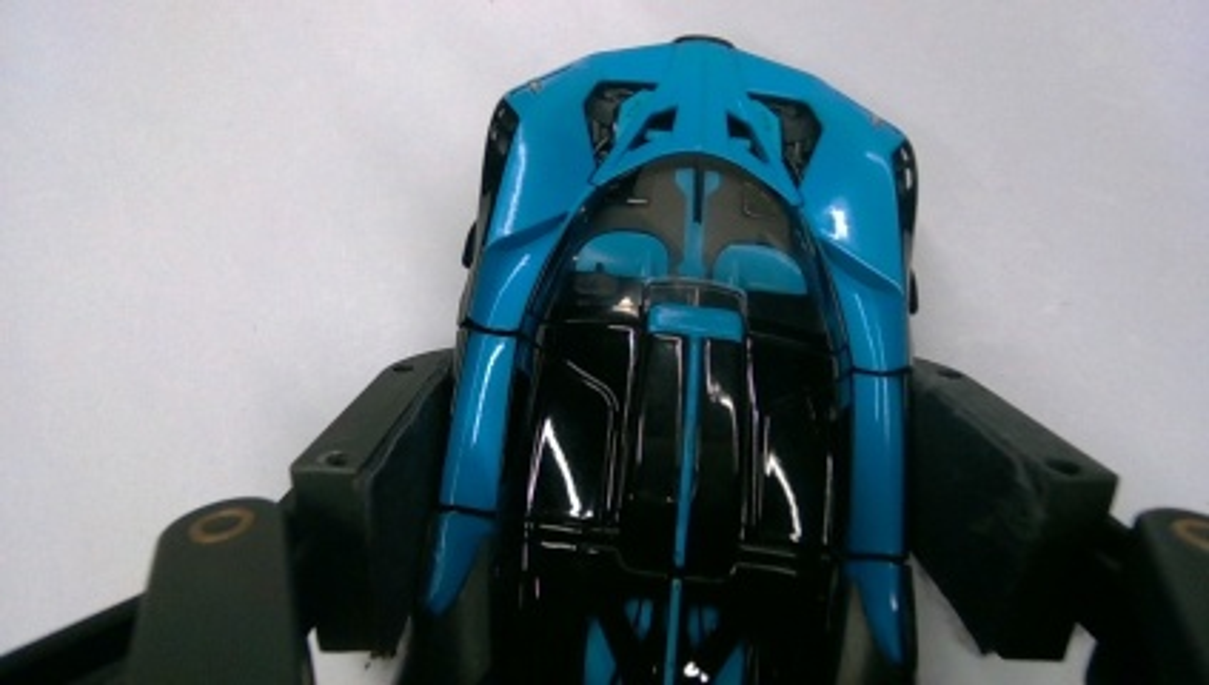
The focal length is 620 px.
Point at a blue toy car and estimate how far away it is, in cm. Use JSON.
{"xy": [668, 549], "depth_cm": 7.3}
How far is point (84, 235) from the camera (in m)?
0.117
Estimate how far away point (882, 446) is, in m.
0.076
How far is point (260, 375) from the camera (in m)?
0.110
